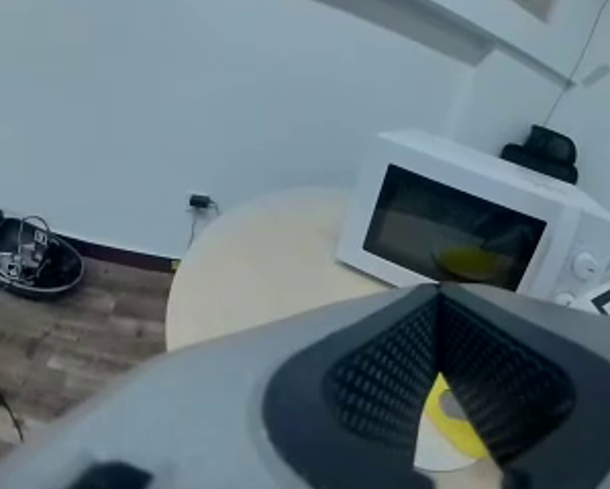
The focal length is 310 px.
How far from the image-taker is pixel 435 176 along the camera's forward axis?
1.419ft

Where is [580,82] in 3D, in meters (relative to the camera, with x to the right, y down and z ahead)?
(1.567, -0.870, 1.120)

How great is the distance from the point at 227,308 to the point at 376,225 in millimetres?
259

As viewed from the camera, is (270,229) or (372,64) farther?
(372,64)

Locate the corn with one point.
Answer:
(462, 422)

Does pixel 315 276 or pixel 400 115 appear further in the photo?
pixel 400 115

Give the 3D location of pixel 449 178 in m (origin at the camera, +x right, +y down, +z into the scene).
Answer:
(0.213, -0.092, 0.421)

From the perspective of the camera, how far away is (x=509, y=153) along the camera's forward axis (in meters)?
1.260

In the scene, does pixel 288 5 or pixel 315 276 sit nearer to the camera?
pixel 315 276

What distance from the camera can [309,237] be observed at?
0.663 m

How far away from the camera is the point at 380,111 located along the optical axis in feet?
4.128

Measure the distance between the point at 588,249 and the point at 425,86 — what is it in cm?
115.7

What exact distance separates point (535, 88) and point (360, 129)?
1.006 m

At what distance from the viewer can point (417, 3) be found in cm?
95.3

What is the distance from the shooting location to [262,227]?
0.657 m

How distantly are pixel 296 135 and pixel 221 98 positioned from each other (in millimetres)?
340

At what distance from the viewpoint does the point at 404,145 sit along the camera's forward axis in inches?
17.36

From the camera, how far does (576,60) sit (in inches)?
40.41
